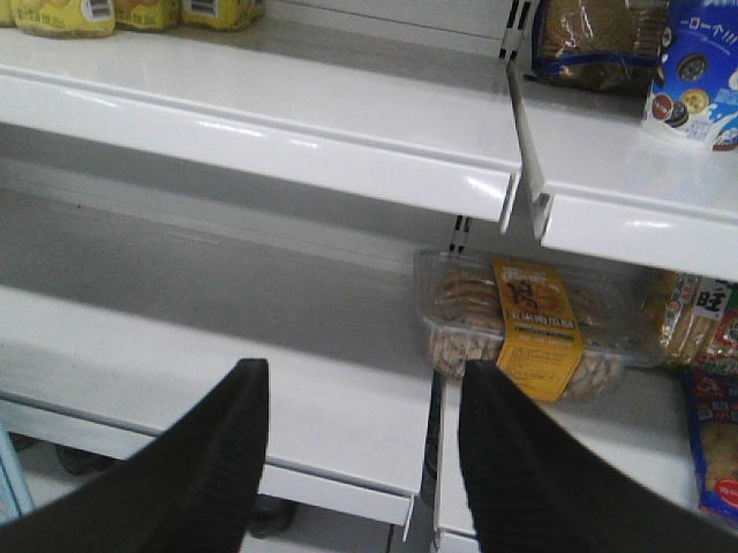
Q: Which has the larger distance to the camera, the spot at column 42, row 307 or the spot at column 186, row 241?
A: the spot at column 186, row 241
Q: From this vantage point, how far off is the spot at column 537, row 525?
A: around 3.0 inches
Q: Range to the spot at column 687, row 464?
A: around 21.5 inches
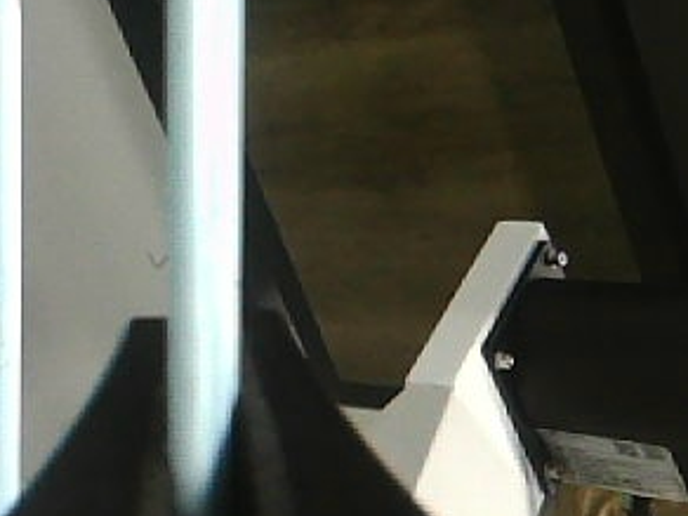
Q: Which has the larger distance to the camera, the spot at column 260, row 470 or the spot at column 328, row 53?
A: the spot at column 328, row 53
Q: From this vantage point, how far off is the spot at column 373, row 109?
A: around 47.6 inches
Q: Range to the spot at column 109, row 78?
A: around 52.0 inches
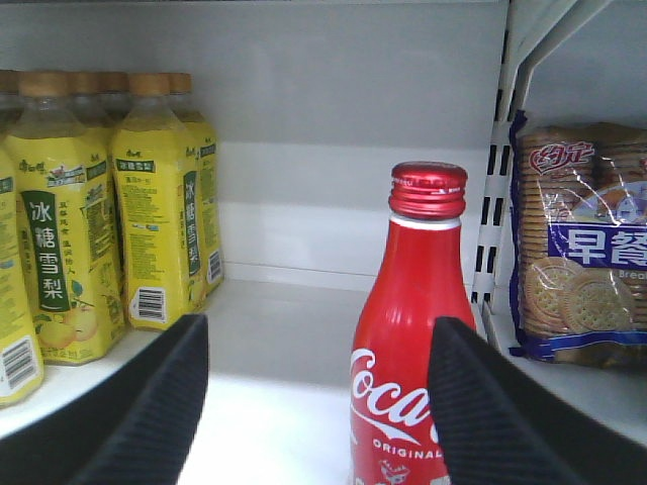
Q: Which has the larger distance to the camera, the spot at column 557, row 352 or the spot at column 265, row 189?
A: the spot at column 265, row 189
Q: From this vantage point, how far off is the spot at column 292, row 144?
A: around 19.1 inches
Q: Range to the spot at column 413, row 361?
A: around 7.2 inches
